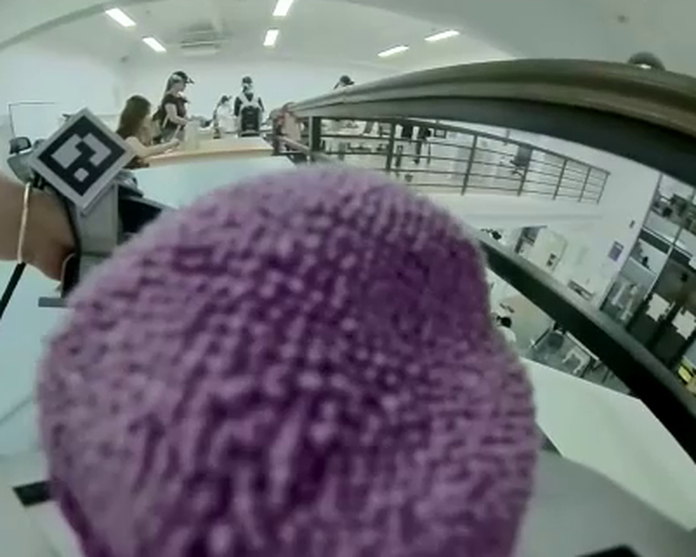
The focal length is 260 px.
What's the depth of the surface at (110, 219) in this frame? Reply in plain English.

Its depth is about 15.3 cm.

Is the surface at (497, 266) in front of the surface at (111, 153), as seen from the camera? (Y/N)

N

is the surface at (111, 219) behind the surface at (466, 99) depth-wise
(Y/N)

N

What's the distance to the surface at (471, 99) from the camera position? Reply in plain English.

I'd estimate 29.3 cm.

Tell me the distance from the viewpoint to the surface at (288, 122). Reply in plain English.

Around 211.8 cm.

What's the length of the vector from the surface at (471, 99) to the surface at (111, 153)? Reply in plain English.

Approximately 40.2 cm.

